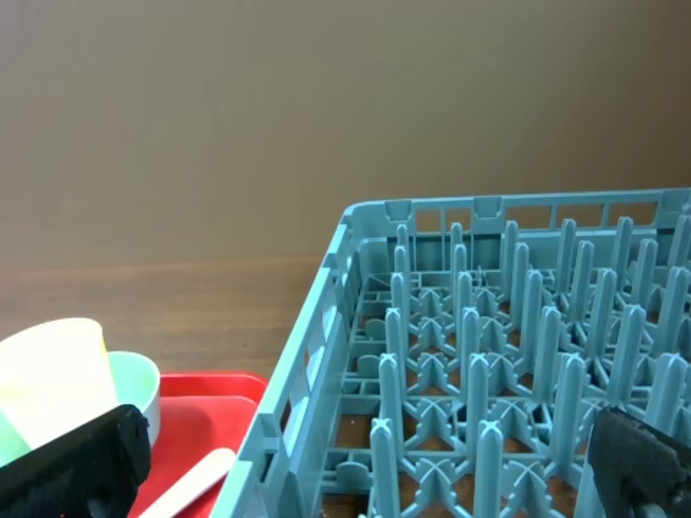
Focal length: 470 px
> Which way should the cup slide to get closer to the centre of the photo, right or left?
right
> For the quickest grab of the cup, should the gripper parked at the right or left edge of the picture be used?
left
